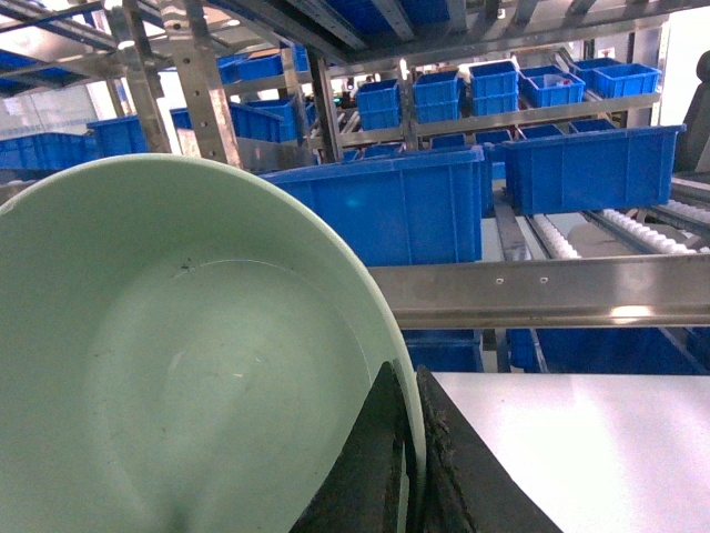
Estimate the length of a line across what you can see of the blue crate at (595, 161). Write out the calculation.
Actual span: about 16.2 cm
Endpoints: (593, 132), (600, 209)
Span in pixels = sqrt((600 - 593)^2 + (209 - 132)^2) = 77 px
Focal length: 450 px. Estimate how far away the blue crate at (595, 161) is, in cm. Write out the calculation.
Depth = focal length * actual span / span in pixels = 450 * 16.2 / 77 = 94.7 cm
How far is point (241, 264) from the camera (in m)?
0.124
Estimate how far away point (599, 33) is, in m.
1.169
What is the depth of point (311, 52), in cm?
115.9
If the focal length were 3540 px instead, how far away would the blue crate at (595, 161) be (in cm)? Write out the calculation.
Depth = focal length * actual span / span in pixels = 3540 * 16.2 / 77 = 744.8 cm
